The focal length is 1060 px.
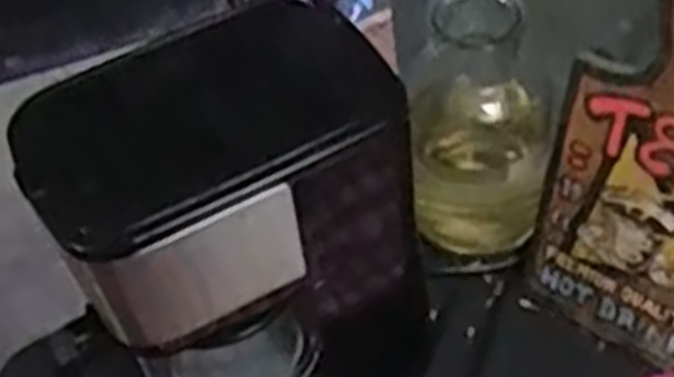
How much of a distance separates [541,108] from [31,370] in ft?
1.297

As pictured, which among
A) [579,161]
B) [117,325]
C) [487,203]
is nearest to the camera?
[117,325]

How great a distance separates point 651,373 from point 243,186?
33.5 cm

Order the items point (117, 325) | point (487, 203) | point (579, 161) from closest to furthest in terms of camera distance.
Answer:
point (117, 325) → point (579, 161) → point (487, 203)

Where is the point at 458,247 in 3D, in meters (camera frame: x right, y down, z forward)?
(0.091, 0.044, 0.792)

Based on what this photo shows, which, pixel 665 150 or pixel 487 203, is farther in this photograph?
pixel 487 203

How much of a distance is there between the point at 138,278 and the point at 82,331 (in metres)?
0.046

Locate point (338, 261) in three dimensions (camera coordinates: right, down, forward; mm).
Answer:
(1, 53, 770)

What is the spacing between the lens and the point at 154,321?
64.9 cm

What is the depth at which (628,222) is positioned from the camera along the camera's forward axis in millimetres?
679

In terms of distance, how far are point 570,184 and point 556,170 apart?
0.013 metres

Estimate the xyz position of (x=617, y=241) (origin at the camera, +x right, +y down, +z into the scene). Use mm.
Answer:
(184, 35, 689)

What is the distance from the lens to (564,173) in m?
0.694

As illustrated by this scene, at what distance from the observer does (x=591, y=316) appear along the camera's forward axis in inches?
28.50

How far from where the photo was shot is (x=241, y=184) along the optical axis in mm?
526

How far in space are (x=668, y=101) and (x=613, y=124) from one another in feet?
0.138

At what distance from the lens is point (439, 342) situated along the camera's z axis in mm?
744

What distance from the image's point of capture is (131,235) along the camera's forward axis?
0.516 meters

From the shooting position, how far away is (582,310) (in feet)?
2.388

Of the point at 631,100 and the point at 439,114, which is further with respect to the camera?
the point at 439,114

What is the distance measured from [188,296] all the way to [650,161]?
297 millimetres

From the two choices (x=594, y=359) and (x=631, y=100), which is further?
(x=594, y=359)

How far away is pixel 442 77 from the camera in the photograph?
0.771m
